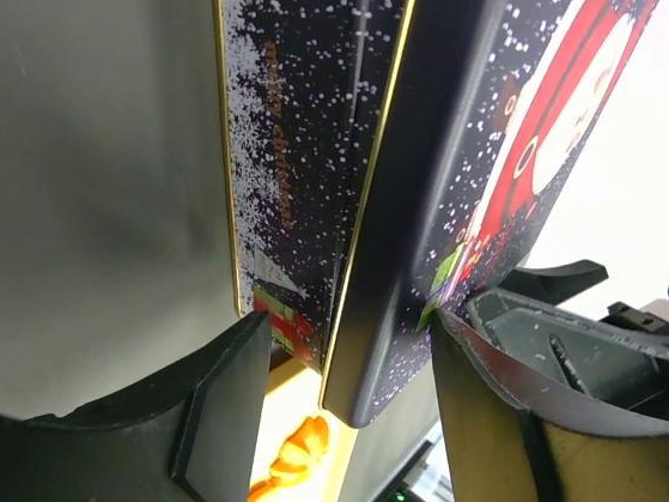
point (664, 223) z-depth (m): 0.574
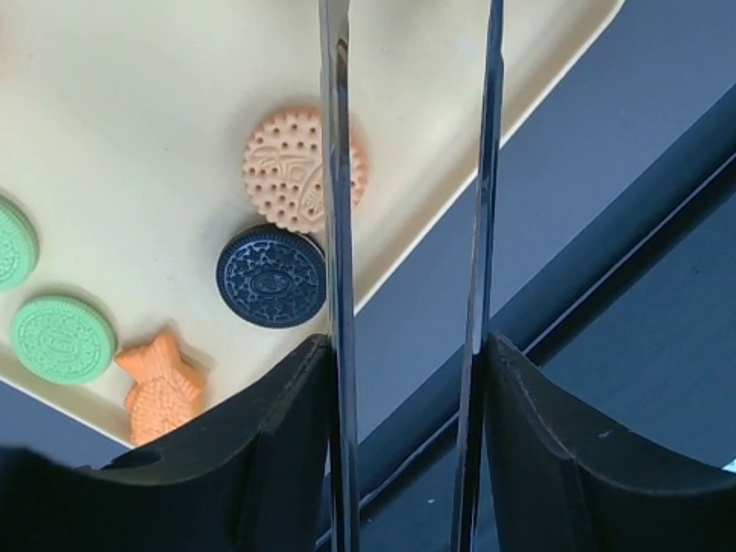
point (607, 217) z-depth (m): 0.251
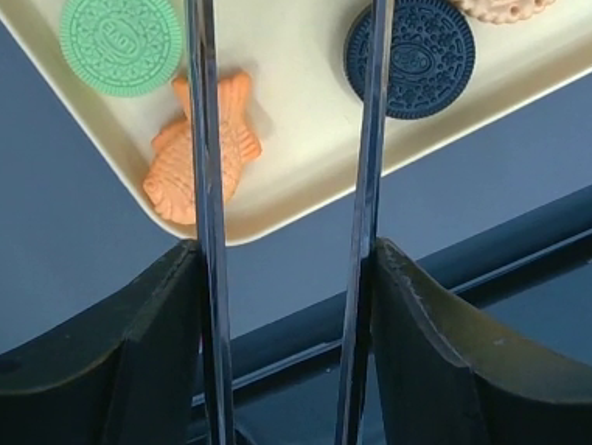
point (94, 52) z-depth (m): 0.212
